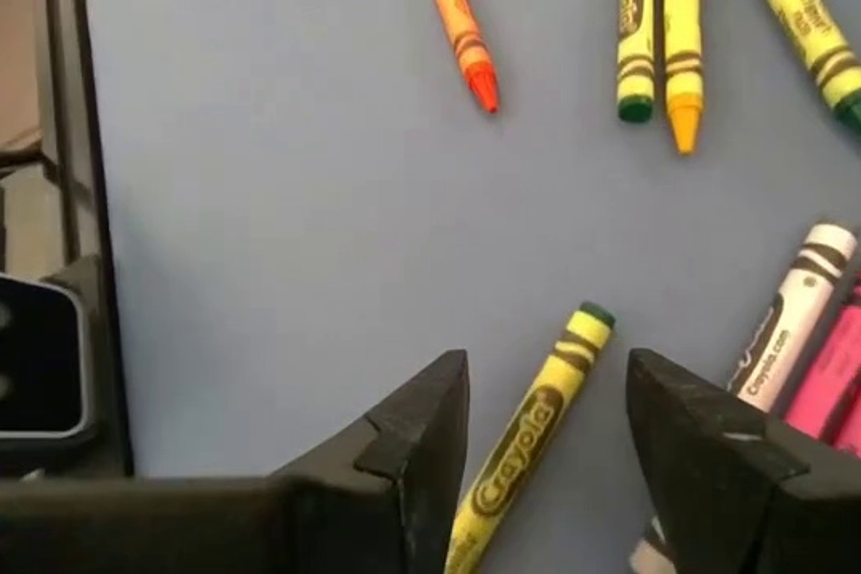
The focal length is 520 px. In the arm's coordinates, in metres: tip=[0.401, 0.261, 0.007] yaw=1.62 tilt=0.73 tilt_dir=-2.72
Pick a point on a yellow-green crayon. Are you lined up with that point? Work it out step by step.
Yellow-green crayon: pixel (526, 433)
Going straight down, the gripper lands at: (553, 374)
Error right in the image ≈ -0.005 m
Error up in the image ≈ -0.012 m
Image right, in the arm's axes = (cos(yaw), sin(yaw)) = (cos(1.62), sin(1.62)) = (-0.049, 0.999)
Image up, in the arm's axes = (-sin(yaw), cos(yaw)) = (-0.999, -0.049)
Move = error right × image right + error up × image up = -0.005 × (-0.049, 0.999) + (-0.012) × (-0.999, -0.049) = (0.012, -0.004) m
Target = tip + move = (0.401, 0.261) + (0.012, -0.004) = (0.413, 0.257) m
Distance to move = √(0.012² + (-0.004)²) = 0.013 m
Lined up (within 0.02 m)? 0.013 < 0.02, so yes
